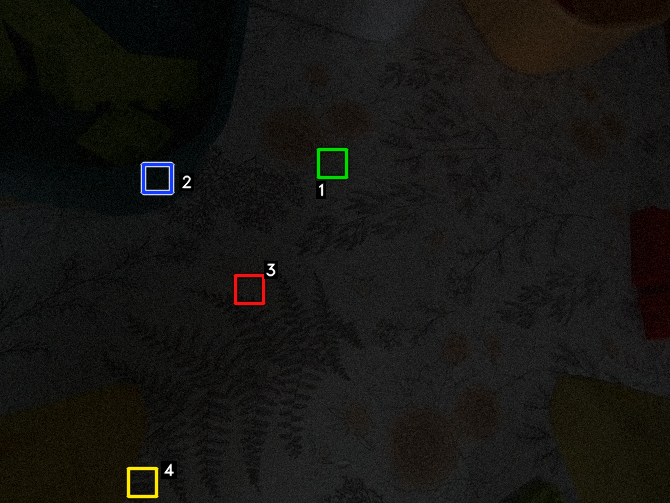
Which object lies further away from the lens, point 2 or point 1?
Point 1
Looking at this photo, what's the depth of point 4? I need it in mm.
Roughly 174 mm
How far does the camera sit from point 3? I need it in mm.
Roughly 215 mm
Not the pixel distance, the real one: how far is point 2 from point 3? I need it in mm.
Roughly 78 mm
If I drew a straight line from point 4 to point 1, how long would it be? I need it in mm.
Roughly 193 mm
